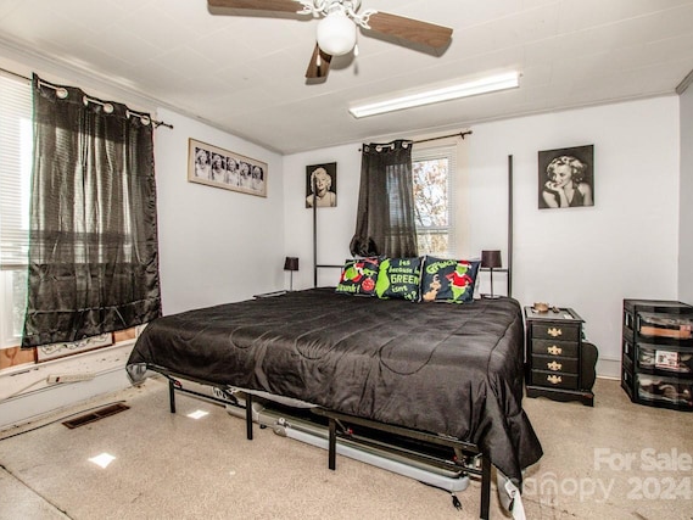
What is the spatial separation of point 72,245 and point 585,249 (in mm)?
4451

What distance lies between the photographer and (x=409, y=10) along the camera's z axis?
2042mm

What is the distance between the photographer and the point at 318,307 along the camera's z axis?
2822 millimetres

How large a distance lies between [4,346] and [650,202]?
5.28 metres

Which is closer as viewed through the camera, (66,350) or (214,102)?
(66,350)

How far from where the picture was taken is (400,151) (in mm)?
4102

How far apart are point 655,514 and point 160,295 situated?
3.51m

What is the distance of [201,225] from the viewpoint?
12.1ft

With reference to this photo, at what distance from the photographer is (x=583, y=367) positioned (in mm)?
2822

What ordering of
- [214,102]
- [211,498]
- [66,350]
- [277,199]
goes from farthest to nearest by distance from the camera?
[277,199], [214,102], [66,350], [211,498]

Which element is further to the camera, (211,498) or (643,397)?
(643,397)

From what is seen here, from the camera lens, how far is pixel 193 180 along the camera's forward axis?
3574 mm

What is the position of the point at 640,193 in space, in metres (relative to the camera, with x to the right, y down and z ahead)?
(2.68, -0.61, 3.33)

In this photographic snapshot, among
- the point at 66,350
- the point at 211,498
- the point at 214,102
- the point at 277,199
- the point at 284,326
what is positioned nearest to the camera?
the point at 211,498

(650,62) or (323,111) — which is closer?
(650,62)

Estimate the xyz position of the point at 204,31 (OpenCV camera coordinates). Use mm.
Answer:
(-916, -1464, 2187)

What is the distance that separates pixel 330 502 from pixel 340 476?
199mm

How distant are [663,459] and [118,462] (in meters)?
3.01

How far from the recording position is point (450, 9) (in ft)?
6.70

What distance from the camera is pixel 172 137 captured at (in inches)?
132

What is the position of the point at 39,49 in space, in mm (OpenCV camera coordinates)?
(-2151, -1474, 2335)

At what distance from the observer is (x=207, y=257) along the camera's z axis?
12.4 feet

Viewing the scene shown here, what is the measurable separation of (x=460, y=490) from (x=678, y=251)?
3119 mm
